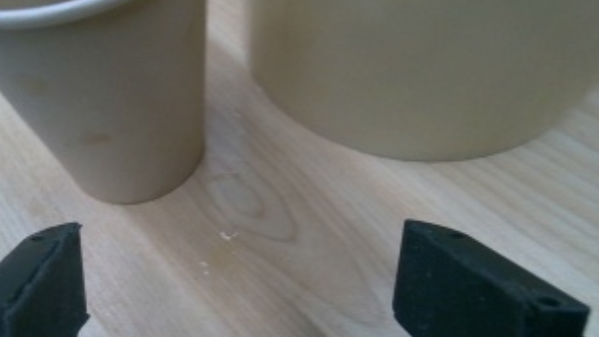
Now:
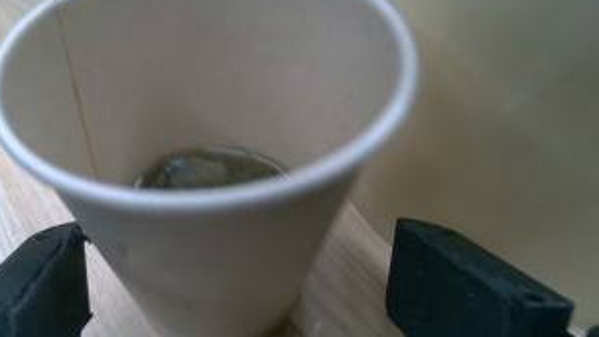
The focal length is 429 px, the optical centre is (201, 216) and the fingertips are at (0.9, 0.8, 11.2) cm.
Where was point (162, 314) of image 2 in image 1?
[71, 159]
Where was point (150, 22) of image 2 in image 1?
out of view
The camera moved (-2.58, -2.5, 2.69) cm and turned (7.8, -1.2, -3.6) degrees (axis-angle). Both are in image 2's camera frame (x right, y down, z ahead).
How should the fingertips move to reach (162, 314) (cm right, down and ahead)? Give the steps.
Match in image 1: (71, 159)
Lens distortion: small
With the camera's turn undone = (71, 159) rotated by (-7.8, 1.2, 3.6) degrees = (84, 210)
Shift in y = 210 - 314 = -104 px
Pixels from centre = 210 - 216 = -6 px
Depth = (focal length × move down - pixels from centre × move ahead) / shift = (429 × (-2.5) - (-6) × 2.69) / (-104) = (-1072.5 - (-16.14)) / (-104) = -1056.36 / (-104) = 10.2 cm
Right of the camera = (x - centre x) × depth / focal length = (162 - 201) × 10.2 / 429 = -0.9 cm
Down from the camera = (y - centre y) × depth / focal length = (314 - 216) × 10.2 / 429 = 2.3 cm
Offset = (right, down, depth) - fingertips = (-0.9, 2.3, 10.2) - (0.9, 0.8, 11.2) = (-1.8, 1.5, -1.0) cm
Is that point where the fingertips would close? maybe
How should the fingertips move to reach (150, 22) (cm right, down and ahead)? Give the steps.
Match in image 1: out of view, so can't triangulate
Depth by eye ≈ 10.5 cm
Right of the camera = (x - centre x) × depth / focal length = (150 - 201) × 10.5 / 429 = -1.2 cm
Down from the camera = (y - centre y) × depth / focal length = (22 - 216) × 10.5 / 429 = -4.7 cm
Offset = (right, down, depth) - fingertips = (-1.2, -4.7, 10.5) - (0.9, 0.8, 11.2) = (-2.1, -5.5, -0.7) cm
Is that point where the fingertips would close? no
